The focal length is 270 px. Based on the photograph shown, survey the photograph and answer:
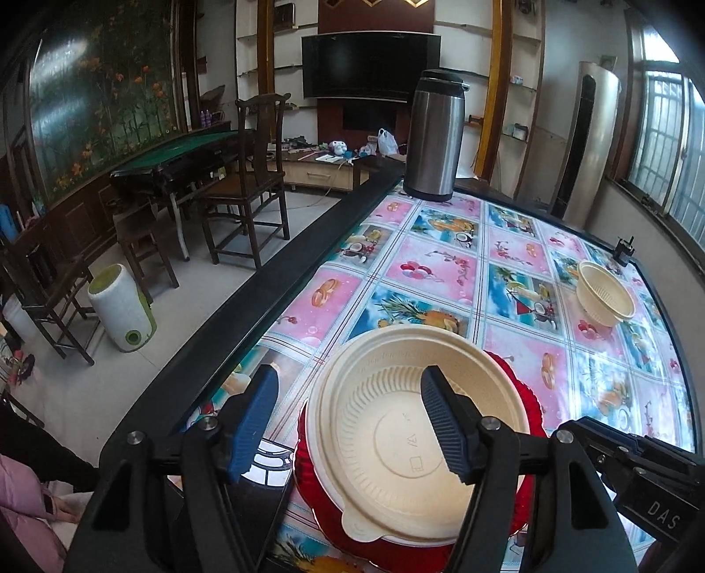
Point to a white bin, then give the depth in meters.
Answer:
(120, 308), 0.963 meters

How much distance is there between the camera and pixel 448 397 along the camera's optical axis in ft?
0.299

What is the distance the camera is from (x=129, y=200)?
1.387 metres

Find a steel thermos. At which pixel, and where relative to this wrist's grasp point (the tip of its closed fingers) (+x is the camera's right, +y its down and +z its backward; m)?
[434, 136], offset (0.183, -0.384, -0.361)

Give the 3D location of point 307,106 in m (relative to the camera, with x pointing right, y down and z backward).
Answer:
(-0.427, -1.928, -2.214)

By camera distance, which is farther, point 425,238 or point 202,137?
point 202,137

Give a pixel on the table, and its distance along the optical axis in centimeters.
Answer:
[440, 269], 38.7 centimeters

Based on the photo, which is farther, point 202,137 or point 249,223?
point 202,137

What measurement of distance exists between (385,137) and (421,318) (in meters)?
2.269

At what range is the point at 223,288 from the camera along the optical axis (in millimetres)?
1452

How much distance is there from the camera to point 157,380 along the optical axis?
234mm

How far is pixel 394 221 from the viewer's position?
1.591 ft

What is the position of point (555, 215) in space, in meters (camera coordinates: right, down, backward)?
(1.635, -0.661, -1.633)

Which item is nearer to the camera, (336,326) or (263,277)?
(336,326)

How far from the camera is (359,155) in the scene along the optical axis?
222.3 cm

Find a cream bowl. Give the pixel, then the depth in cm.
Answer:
(409, 440), 16.9 cm

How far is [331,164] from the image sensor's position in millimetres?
2136

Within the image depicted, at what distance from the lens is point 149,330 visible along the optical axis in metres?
1.160

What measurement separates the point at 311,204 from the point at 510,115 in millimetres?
1891

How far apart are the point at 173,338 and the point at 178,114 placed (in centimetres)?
271.5

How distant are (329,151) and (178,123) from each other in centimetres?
188.6
